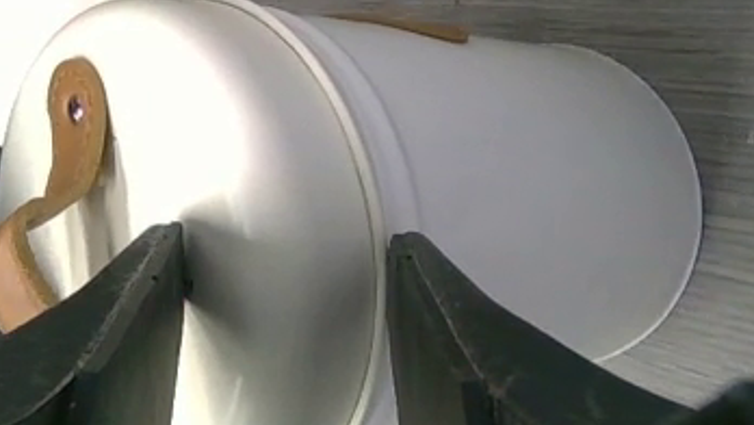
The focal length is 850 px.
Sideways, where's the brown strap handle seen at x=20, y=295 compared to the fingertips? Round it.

left 5 cm

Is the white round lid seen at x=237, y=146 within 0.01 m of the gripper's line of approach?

no

